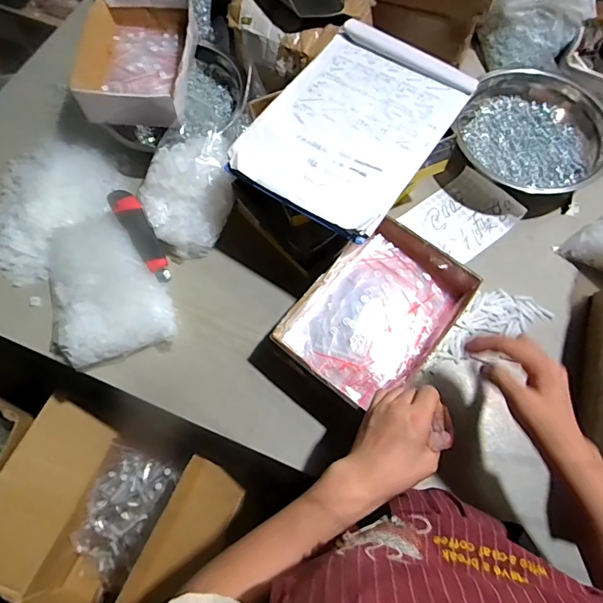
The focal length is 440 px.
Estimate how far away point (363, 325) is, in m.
0.580
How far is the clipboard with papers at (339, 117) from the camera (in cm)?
58.2
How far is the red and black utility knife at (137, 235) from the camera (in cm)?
64.1
